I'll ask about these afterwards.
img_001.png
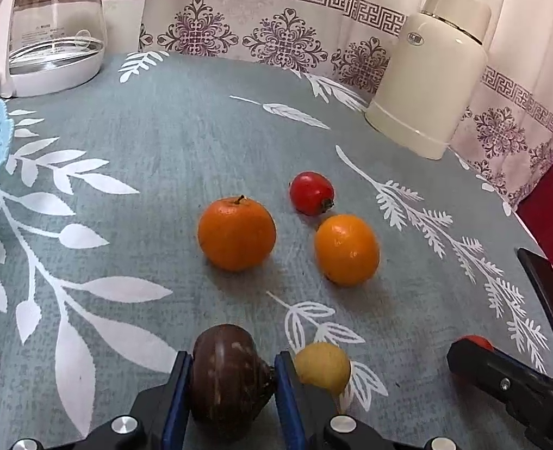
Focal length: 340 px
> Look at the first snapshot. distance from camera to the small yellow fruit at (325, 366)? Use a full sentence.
From where the picture was taken, the small yellow fruit at (325, 366) is about 12.1 cm away.
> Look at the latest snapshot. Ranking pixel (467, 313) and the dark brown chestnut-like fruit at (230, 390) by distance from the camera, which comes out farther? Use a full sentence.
Out of pixel (467, 313) and the dark brown chestnut-like fruit at (230, 390), the one further from the camera is pixel (467, 313).
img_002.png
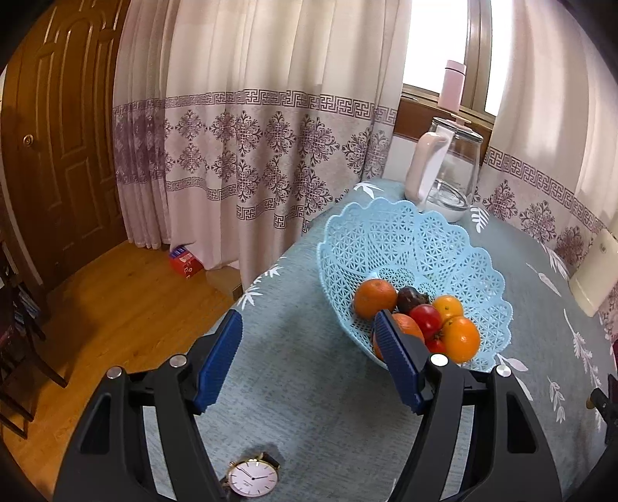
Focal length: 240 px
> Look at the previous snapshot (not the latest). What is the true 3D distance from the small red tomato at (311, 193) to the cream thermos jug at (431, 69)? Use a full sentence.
The small red tomato at (311, 193) and the cream thermos jug at (431, 69) are 28.4 cm apart.
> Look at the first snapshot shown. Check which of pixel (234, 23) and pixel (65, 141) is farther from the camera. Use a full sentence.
Looking at pixel (234, 23) and pixel (65, 141), the one further back is pixel (234, 23).
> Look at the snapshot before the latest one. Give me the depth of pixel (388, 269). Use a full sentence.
The range from the camera to pixel (388, 269) is 20.8 cm.
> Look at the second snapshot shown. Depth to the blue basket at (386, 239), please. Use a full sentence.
The blue basket at (386, 239) sits 27.9 cm from the camera.
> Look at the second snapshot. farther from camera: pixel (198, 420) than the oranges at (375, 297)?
nope
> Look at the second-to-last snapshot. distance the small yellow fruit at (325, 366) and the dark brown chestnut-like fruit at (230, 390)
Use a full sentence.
The actual distance between the small yellow fruit at (325, 366) and the dark brown chestnut-like fruit at (230, 390) is close to 4.6 cm.
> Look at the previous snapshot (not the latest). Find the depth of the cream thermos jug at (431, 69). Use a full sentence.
The cream thermos jug at (431, 69) appears at a camera distance of 35.5 cm.
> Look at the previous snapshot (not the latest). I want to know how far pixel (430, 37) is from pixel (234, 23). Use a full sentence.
Pixel (430, 37) and pixel (234, 23) sit about 32.6 cm from each other.
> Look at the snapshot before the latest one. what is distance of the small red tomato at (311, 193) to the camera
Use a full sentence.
The z-distance from the camera to the small red tomato at (311, 193) is 21.6 cm.
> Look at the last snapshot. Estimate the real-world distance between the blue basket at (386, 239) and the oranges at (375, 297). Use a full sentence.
The blue basket at (386, 239) and the oranges at (375, 297) sit about 10.7 cm from each other.
